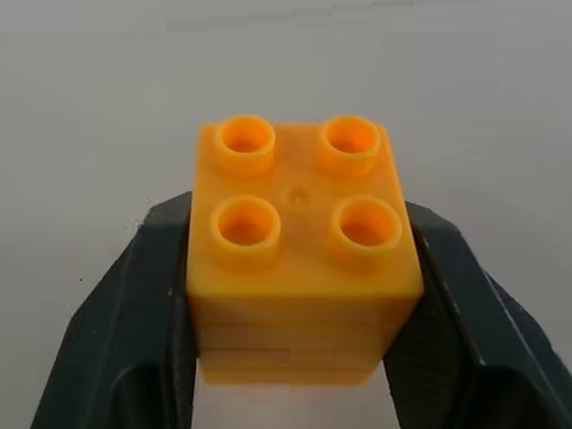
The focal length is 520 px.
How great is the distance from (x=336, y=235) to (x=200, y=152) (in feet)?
0.09

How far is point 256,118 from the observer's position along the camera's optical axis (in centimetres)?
7.8

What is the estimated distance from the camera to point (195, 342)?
0.08 metres

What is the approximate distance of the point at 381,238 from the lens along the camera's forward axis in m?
0.07

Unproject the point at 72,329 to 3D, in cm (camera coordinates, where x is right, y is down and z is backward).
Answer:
(-2.5, 1.4, -6.0)

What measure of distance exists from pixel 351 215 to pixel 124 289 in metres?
0.03

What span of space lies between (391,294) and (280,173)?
0.079 ft

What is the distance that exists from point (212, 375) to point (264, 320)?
2.0 centimetres

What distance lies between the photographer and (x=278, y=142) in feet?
0.27

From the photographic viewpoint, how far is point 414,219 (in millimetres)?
79

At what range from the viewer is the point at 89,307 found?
0.202 ft

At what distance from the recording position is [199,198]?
0.08 metres

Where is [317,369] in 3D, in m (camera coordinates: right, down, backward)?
(0.005, 0.025, -0.086)

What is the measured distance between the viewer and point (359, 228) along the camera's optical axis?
0.07m

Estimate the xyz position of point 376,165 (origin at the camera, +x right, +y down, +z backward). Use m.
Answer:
(0.014, -0.008, -0.080)

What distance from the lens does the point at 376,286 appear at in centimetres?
6.8
